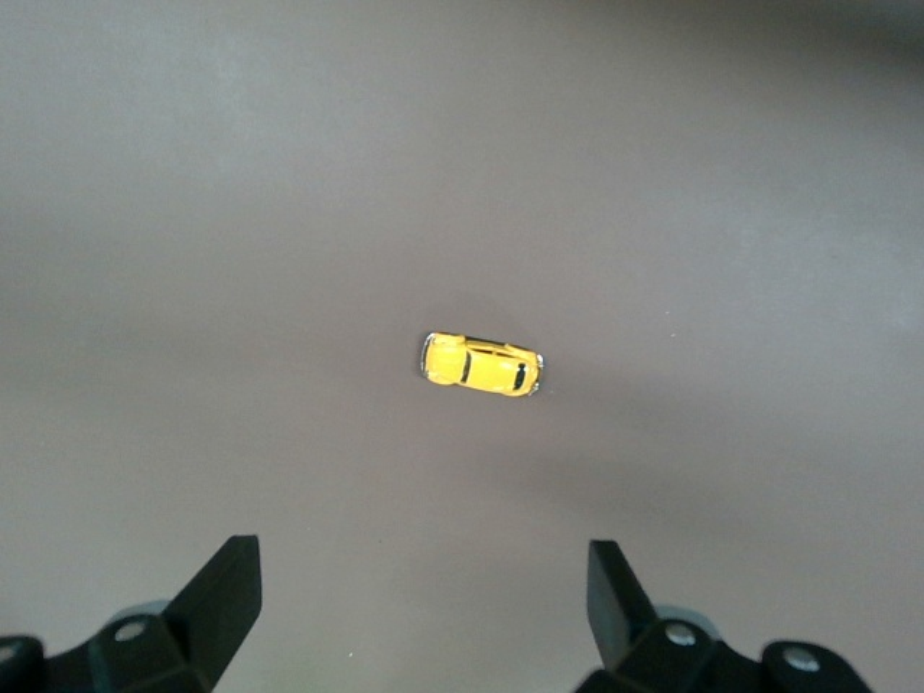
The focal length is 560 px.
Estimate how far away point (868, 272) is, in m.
0.530
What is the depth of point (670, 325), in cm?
53.6
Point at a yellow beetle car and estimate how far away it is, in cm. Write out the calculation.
Pixel: (454, 360)
Opposite edges: (421, 354), (541, 375)
Span in pixels = √((541 - 421)² + (375 - 354)²) = 122 px
True span ≈ 11.3 cm
Distance from the camera = focal length × true span / span in pixels = 560 × 11.3 / 122 = 51.9 cm
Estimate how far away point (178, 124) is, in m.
0.486
